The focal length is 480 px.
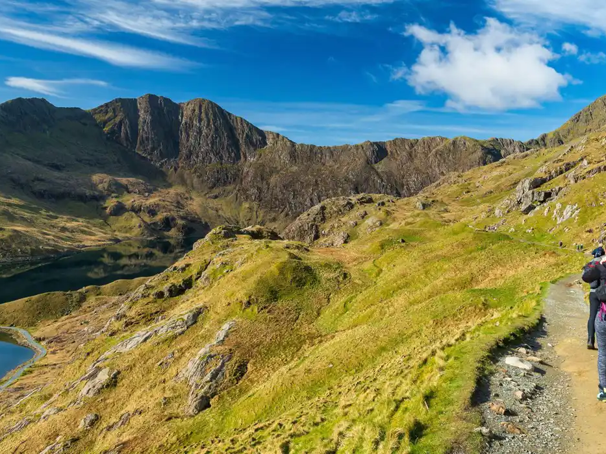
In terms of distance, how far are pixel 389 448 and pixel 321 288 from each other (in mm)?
48912

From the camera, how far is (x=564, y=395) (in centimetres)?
1487

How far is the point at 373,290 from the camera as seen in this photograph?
5378cm

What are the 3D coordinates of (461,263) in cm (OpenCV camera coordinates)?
(1702, 391, 4992)

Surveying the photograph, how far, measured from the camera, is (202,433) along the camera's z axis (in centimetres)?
3655

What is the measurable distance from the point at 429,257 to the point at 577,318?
31.7 m

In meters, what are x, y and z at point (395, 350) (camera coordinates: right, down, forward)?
(6.04, 7.98, 30.50)

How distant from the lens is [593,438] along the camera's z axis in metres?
12.0

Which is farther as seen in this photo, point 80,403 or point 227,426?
point 80,403

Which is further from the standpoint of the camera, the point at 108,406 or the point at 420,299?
the point at 108,406

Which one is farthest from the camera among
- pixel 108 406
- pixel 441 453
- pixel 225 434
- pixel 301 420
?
pixel 108 406

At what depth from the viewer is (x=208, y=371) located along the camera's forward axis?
4644 cm

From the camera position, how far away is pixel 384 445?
14228mm

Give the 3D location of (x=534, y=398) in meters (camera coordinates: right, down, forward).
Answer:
(7.54, 5.58, 15.06)

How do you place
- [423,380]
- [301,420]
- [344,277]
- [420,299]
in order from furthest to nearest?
[344,277], [420,299], [301,420], [423,380]

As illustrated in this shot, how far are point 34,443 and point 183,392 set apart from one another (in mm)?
18969

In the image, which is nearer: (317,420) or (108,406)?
(317,420)

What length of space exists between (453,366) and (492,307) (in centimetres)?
1563

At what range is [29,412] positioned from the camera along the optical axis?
6794 centimetres

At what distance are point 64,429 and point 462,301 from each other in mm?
43787

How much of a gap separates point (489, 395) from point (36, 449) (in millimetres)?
51297

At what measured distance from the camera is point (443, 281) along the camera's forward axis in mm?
45894

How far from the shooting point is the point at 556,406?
14.2m
